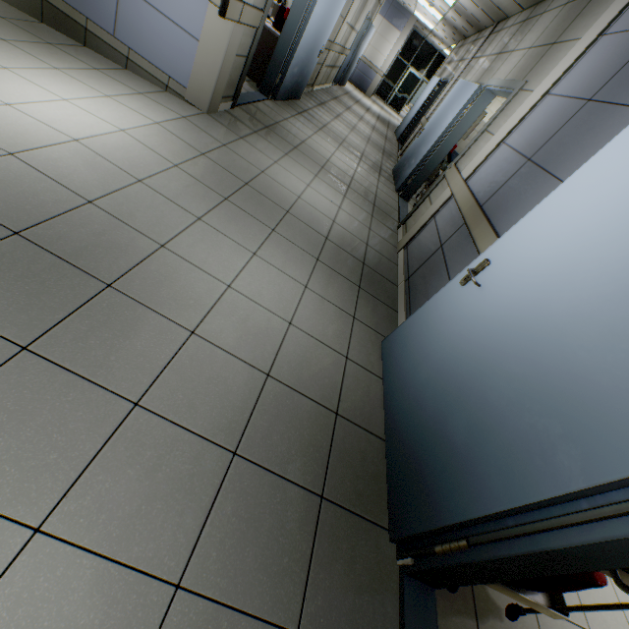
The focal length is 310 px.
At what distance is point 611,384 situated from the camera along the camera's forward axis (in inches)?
42.7

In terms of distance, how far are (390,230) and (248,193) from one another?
7.85ft

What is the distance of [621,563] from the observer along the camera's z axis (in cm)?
104

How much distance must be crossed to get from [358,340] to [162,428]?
1.59 m

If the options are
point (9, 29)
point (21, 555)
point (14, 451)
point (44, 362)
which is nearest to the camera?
point (21, 555)

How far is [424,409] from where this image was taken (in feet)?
6.01

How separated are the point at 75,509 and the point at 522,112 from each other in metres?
4.53

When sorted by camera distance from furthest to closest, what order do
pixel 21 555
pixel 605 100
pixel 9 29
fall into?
1. pixel 9 29
2. pixel 605 100
3. pixel 21 555

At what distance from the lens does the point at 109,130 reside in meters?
2.60

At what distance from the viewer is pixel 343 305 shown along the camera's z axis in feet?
9.14

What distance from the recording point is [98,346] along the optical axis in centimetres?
148

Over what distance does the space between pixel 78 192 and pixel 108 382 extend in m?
1.37

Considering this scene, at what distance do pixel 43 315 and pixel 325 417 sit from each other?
1523 millimetres

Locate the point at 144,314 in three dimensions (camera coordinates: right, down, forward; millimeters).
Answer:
(-923, -3, 1713)

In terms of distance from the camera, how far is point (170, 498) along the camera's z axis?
1.26m

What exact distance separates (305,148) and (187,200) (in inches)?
124

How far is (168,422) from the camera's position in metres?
1.43

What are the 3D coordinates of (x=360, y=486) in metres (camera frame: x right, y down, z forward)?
(0.25, 0.95, 1.74)

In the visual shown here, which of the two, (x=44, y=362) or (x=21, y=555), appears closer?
(x=21, y=555)

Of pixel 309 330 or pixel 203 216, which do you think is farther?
pixel 203 216

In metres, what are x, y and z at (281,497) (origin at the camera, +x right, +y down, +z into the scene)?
(-0.16, 0.87, 1.49)

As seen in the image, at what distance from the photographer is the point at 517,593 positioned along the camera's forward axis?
1.45 m

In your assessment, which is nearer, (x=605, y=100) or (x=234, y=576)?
(x=234, y=576)
